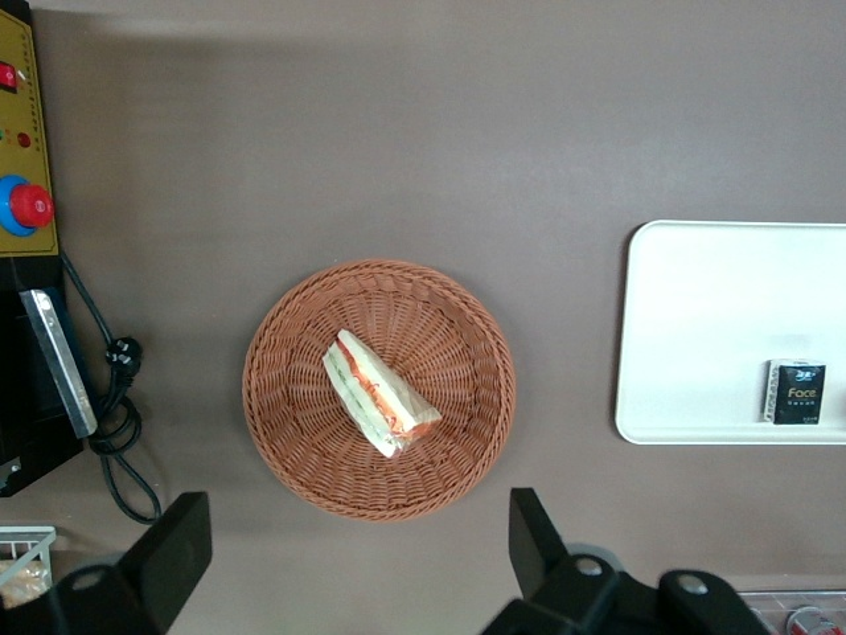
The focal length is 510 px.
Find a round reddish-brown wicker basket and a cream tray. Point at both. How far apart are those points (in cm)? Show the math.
Round reddish-brown wicker basket: pixel (284, 437), depth ~ 57.9 cm
Cream tray: pixel (689, 331), depth ~ 60.0 cm
Offset in the image plane ~ 48.4 cm
Depth offset = 60.0 - 57.9 = 2.1 cm
Straight-line distance = sqrt(offset in the image plane**2 + depth offset**2) = sqrt(48.4**2 + 2.1**2) = 48.4 cm
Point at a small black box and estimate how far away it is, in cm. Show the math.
Position in the image: (797, 392)
Edges: (790, 425), (797, 362)
Size in pixels = sqrt((797 - 790)**2 + (425 - 362)**2) = 63 px
Actual size ~ 7.6 cm
Distance from the camera = focal length * actual size / size in pixels = 510 * 7.6 / 63 = 61.5 cm
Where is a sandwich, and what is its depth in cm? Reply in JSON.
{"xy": [381, 394], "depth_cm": 50.4}
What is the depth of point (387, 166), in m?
0.564
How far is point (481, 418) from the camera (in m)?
0.585
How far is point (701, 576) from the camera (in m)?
0.099
